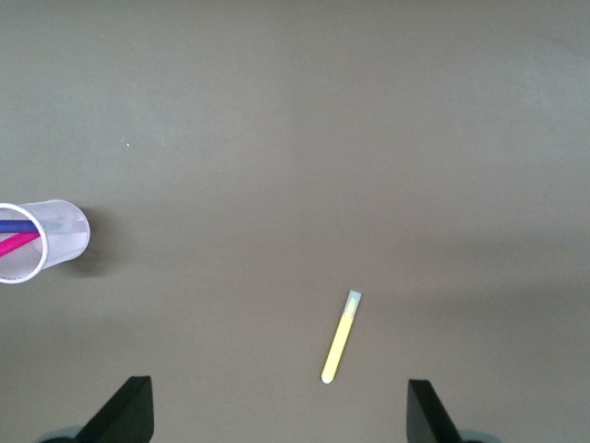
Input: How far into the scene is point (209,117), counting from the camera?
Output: approx. 55.2 centimetres
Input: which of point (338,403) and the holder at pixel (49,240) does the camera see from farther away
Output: point (338,403)
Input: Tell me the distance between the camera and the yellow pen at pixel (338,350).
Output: approx. 58.0 centimetres
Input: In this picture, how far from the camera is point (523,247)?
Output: approx. 54.8 centimetres
